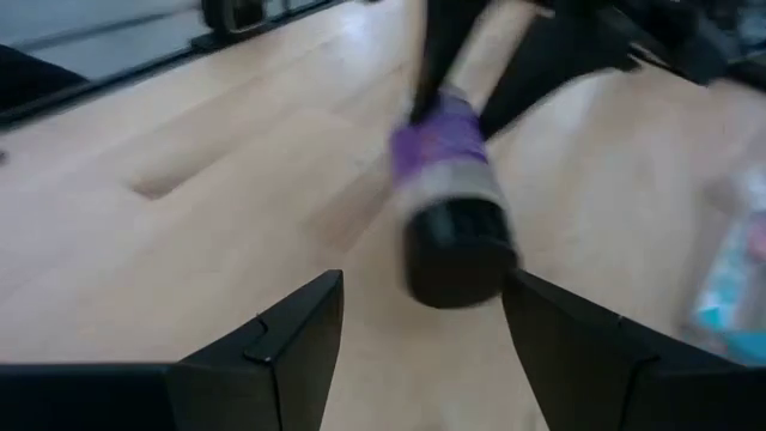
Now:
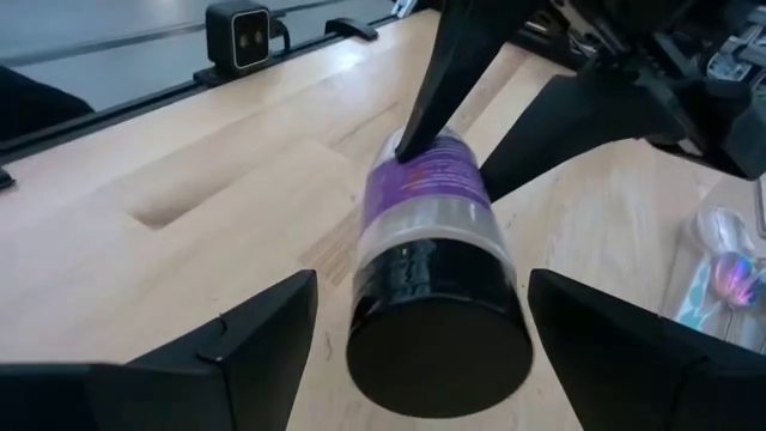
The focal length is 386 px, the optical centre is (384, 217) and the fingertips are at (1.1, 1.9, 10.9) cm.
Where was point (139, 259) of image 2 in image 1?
[136, 231]
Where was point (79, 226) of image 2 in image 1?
[75, 199]
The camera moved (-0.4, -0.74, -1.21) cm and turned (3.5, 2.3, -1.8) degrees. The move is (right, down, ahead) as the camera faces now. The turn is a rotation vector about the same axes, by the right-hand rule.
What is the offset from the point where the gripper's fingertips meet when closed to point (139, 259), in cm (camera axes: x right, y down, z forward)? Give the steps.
Same point in image 1: (136, 231)
Lens distortion: small
With the camera's turn undone = (136, 231) rotated by (-3.5, -2.3, 1.8) degrees = (112, 247)
Disparity in x = 112 - 139 = -27 px
Pixels from centre = 112 - 384 = -272 px
Depth = (focal length * move right - pixels from centre * move ahead) / disparity = (386 * (-0.4) - (-272) * (-1.21)) / (-27) = (-154.4 - 329.12) / (-27) = -483.52 / (-27) = 17.9 cm
Right of the camera = (x - centre x) * depth / focal length = (139 - 384) * 17.9 / 386 = -11.4 cm
Down from the camera = (y - centre y) * depth / focal length = (259 - 217) * 17.9 / 386 = 1.9 cm
From the fingertips = (right, down, depth) - fingertips = (-11.4, 1.9, 17.9) - (1.1, 1.9, 10.9) = (-12.5, 0.0, 7.0) cm
If I closed now, would that point be between the fingertips? no
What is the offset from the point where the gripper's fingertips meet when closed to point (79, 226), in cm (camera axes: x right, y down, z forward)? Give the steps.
Same point in image 1: (75, 199)
Lens distortion: small
With the camera's turn undone = (75, 199) rotated by (-3.5, -2.3, 1.8) degrees = (50, 212)
Disparity in x = 50 - 79 = -29 px
Pixels from centre = 50 - 384 = -334 px
Depth = (focal length * move right - pixels from centre * move ahead) / disparity = (386 * (-0.4) - (-334) * (-1.21)) / (-29) = (-154.4 - 404.14) / (-29) = -558.54 / (-29) = 19.3 cm
Right of the camera: about -15.5 cm
Down from the camera: about 0.5 cm
From the fingertips = (right, down, depth) - fingertips = (-15.5, 0.5, 19.3) - (1.1, 1.9, 10.9) = (-16.6, -1.4, 8.4) cm
If I closed now, would that point be between the fingertips? no
